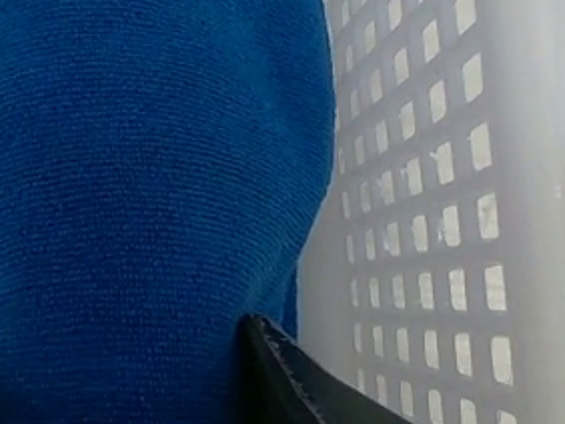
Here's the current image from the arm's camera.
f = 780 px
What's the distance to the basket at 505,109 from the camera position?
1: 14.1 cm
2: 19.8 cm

2

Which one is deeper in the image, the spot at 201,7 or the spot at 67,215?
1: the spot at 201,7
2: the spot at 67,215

1

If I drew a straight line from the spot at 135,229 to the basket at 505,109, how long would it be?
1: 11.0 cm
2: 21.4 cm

1

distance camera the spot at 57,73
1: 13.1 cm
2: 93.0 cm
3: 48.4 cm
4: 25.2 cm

1

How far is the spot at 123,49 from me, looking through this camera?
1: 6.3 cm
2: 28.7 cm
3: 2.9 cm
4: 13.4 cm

4

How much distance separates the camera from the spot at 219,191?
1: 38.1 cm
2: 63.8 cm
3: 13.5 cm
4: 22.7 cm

3

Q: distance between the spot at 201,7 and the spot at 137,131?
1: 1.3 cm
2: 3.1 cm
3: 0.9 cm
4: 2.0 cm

2

